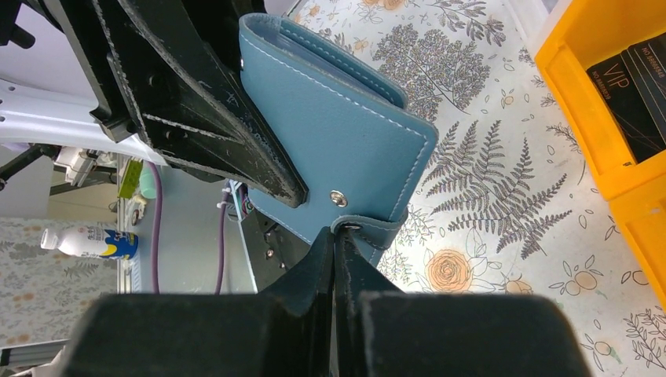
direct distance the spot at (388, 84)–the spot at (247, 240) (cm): 41.4
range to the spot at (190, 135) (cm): 16.7
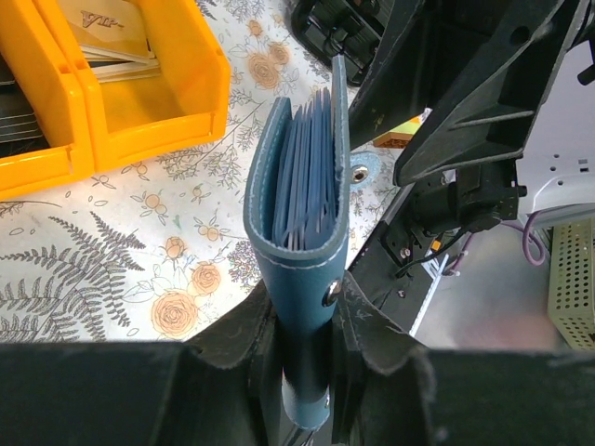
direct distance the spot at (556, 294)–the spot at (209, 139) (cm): 74.2
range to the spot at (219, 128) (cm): 36.7
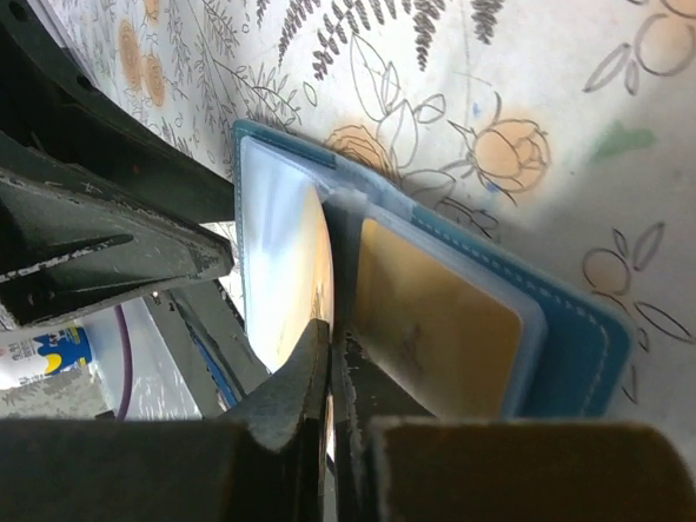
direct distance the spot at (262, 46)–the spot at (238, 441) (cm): 17.5
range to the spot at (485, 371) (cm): 11.1
